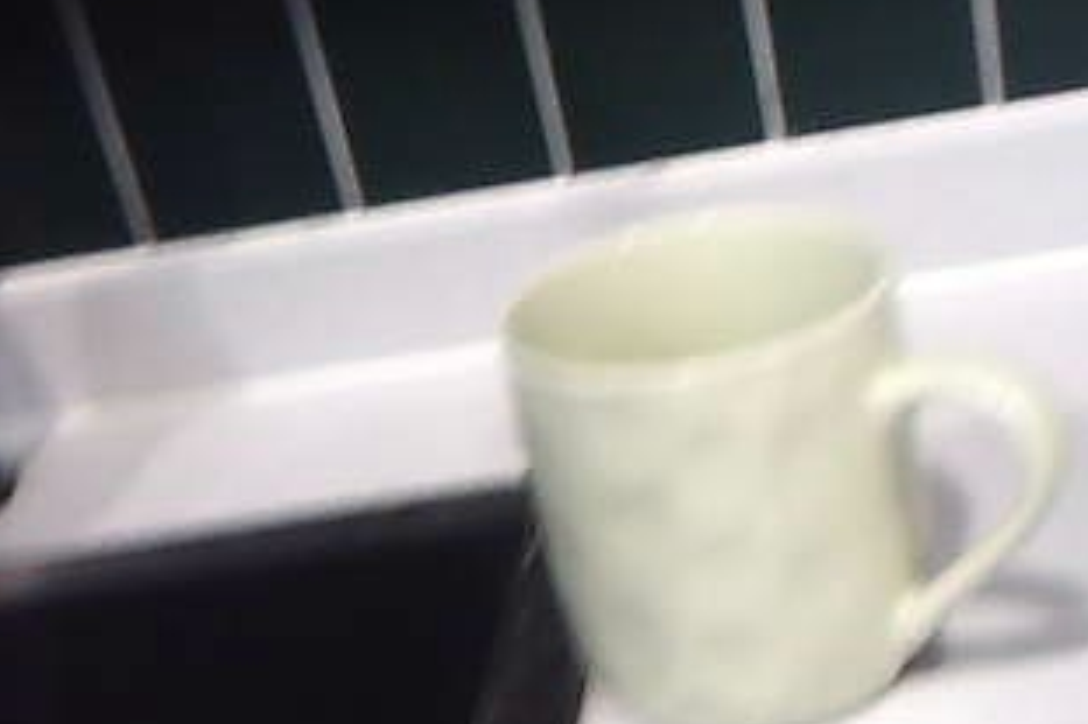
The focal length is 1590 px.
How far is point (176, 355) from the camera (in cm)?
58.3
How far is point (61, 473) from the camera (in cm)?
54.8
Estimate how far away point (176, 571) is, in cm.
45.7
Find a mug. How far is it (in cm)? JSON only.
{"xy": [725, 470], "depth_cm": 31.6}
